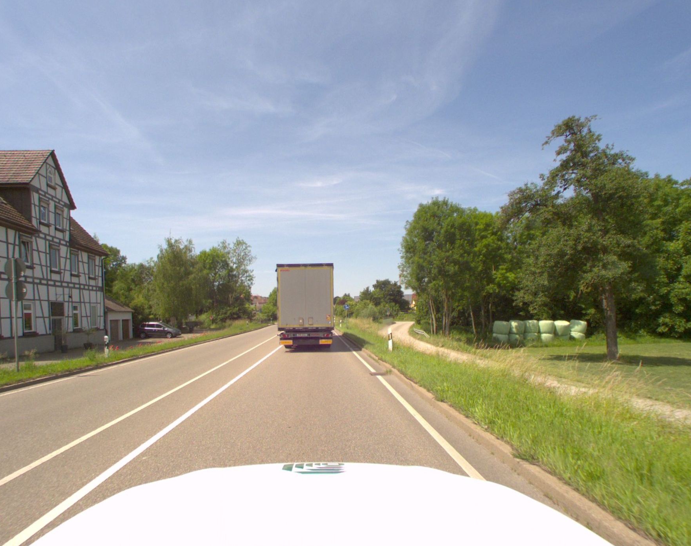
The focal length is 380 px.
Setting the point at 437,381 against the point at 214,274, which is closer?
the point at 437,381

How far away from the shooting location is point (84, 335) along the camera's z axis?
27.0 metres

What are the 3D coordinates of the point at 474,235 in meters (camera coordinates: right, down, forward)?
(11.33, -3.14, 36.39)

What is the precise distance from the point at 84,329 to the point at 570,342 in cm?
4262

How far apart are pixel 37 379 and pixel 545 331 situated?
40.8 metres

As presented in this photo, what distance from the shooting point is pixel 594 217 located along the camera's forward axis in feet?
87.9

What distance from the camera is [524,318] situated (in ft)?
151

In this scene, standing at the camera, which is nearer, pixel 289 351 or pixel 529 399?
pixel 529 399

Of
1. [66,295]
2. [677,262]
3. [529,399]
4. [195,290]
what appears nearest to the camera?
[529,399]

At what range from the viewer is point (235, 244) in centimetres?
6988

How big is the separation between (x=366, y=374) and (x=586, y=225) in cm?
1983

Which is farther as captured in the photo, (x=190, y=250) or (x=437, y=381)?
(x=190, y=250)

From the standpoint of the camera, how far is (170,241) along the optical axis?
162ft

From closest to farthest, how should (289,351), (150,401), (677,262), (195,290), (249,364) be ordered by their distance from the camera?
(150,401)
(249,364)
(289,351)
(677,262)
(195,290)

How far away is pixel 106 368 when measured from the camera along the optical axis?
465 inches

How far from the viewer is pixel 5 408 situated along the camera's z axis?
6155 millimetres

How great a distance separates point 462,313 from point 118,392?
48.3 m

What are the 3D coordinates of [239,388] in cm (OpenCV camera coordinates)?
(-237, 252, 799)

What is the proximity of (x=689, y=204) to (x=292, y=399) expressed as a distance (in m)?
48.9

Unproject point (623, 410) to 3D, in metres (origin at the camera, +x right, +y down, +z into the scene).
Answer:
(3.99, 1.99, 5.79)

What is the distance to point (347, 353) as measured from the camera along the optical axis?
16.8 metres

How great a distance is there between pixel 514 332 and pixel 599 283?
16666 millimetres

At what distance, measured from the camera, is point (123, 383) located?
885cm
